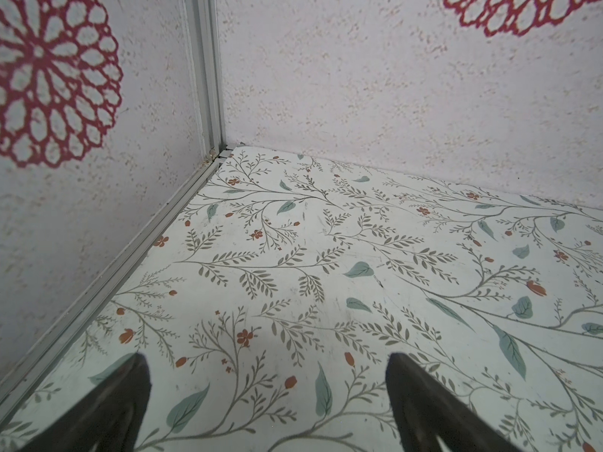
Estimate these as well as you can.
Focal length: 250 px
Seen from the camera, the point at (298, 232) lies at a depth of 30.0 cm.
Between the point at (234, 201) and the point at (79, 373), the one that lies farther from the camera is the point at (234, 201).
Between the point at (547, 65) and the point at (13, 260), the nearer to the camera turns out to be the point at (13, 260).
In camera coordinates, the point at (230, 401) has a depth of 17.4 cm.
